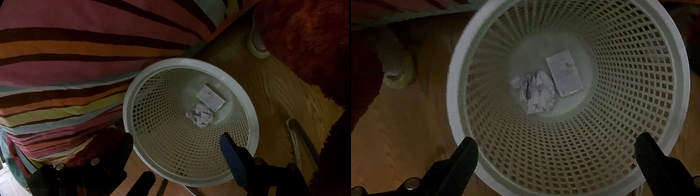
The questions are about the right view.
Prompt: What's the actual width across the flat printed paper slip at (565,74)?
Response: 1.9in

Prompt: Check the length of the flat printed paper slip at (565,74).
Response: 3.2in

Prompt: Distance, the white lattice wastebasket at (671,50) to the flat printed paper slip at (565,74)?
Response: 8.4in

Prompt: In this picture, how far from the camera is the white lattice wastebasket at (671,50)?
Response: 8.7in

